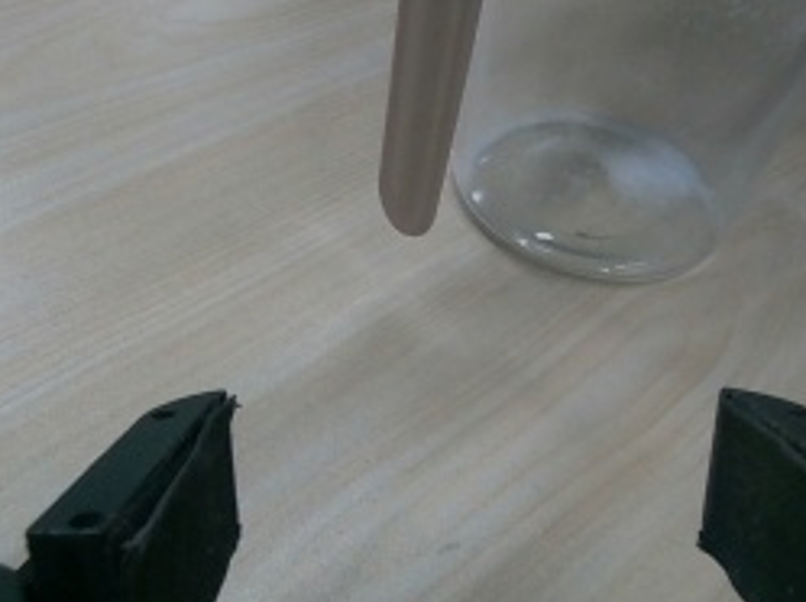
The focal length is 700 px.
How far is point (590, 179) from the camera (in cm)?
15.7
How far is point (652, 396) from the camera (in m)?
0.158
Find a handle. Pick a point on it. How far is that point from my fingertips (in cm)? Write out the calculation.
Where the fingertips would meet: at (481, 422), depth ≈ 11.2 cm
Handle: at (435, 66), depth ≈ 12.3 cm
Forward = object depth − fingertip depth = 12.3 − 11.2 = 1.1 cm
Right of the fingertips ≈ -0.7 cm
Down from the fingertips ≈ -6.2 cm
Distance = √(forward² + right² + down²) = √(1.1² + (-0.7)² + (-6.2)²) = 6.3 cm
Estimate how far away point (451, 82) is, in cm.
12.5
